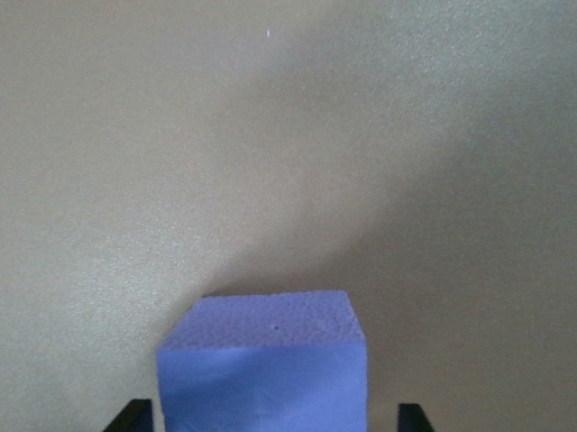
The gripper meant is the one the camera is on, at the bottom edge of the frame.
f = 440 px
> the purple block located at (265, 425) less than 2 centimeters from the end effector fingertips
No
